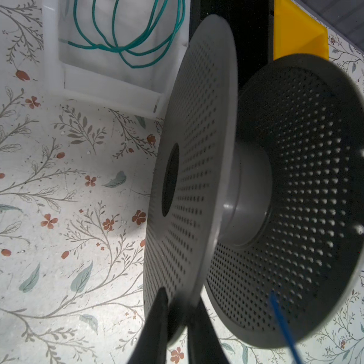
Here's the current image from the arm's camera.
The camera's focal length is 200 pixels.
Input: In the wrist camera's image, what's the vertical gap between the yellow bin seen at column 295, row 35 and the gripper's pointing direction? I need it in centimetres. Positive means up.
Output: +13.8
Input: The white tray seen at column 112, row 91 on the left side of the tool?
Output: yes
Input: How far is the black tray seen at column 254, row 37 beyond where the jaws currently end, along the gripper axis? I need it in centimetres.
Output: 26.9
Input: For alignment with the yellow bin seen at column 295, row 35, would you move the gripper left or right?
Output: right
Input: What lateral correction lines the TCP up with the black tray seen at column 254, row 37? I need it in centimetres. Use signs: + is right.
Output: +11.0
